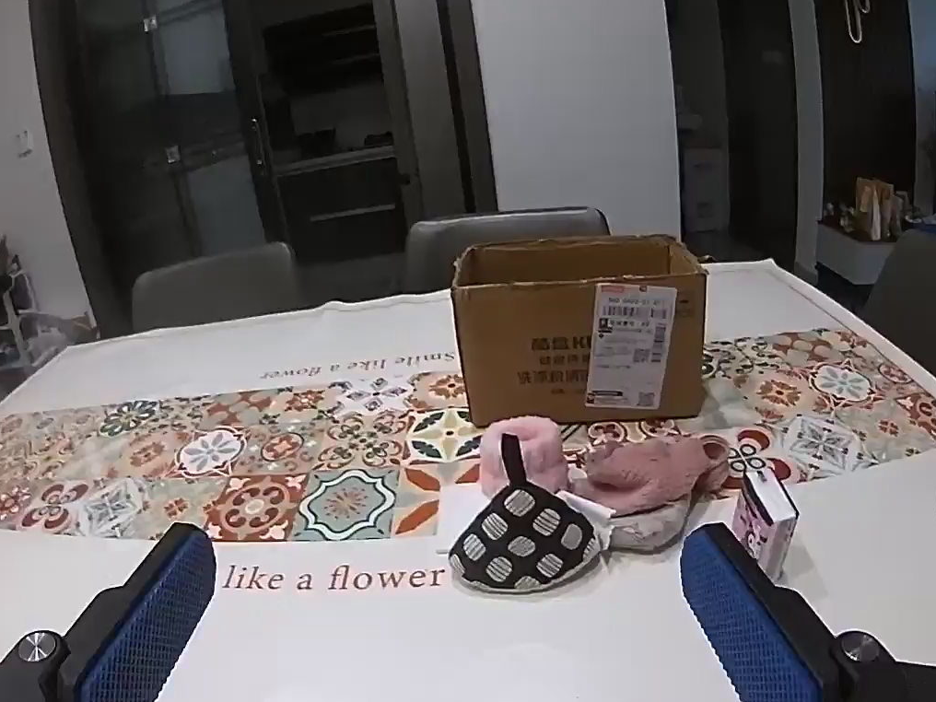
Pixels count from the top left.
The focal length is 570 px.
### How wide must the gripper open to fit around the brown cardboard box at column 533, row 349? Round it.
Roughly 23 centimeters.

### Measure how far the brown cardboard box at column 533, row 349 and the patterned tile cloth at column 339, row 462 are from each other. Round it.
Roughly 22 centimeters.

